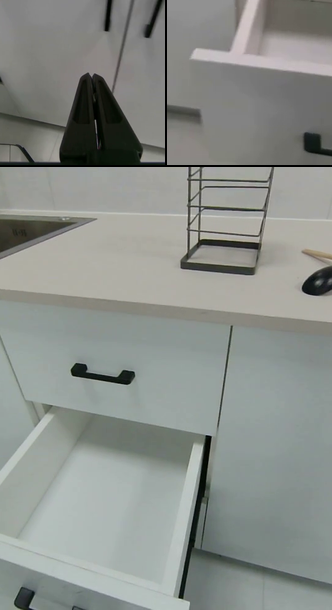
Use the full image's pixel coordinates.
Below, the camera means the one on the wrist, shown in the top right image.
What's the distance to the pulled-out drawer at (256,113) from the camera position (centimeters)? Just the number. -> 32.7
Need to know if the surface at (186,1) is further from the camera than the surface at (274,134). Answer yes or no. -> Yes.
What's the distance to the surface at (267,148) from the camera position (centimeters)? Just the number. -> 37.7
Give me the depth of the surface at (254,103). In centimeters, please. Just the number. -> 31.5
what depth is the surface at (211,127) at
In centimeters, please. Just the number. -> 36.2
